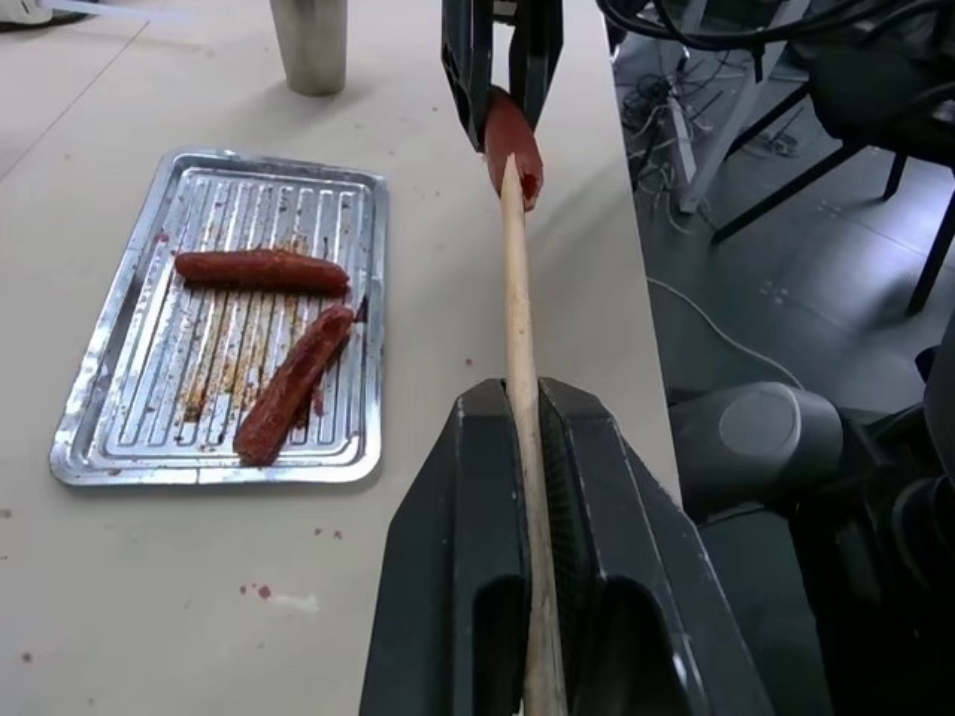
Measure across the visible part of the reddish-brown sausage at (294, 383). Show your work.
Real size ≈ 1.7 cm
Edges: (277, 373), (310, 393)
Apparent size = √((310 − 277)² + (393 − 373)²) = 39 px
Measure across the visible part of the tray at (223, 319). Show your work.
Real size ≈ 13.7 cm
Edges: (101, 316), (383, 324)
Apparent size = √((383 − 101)² + (324 − 316)²) = 282 px
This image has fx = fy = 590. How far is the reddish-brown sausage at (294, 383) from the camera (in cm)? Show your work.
Distance = focal length × real size ÷ apparent size = 590 × 1.7 ÷ 39 = 25.7 cm
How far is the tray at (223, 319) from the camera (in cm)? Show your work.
Distance = focal length × real size ÷ apparent size = 590 × 13.7 ÷ 282 = 28.7 cm
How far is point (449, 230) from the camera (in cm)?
36.1
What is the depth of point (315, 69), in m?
0.425
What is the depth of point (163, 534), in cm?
23.1
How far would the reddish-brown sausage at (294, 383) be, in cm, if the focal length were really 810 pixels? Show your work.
Distance = focal length × real size ÷ apparent size = 810 × 1.7 ÷ 39 = 35.3 cm
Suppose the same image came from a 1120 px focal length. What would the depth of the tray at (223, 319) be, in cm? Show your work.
Distance = focal length × real size ÷ apparent size = 1120 × 13.7 ÷ 282 = 54.4 cm
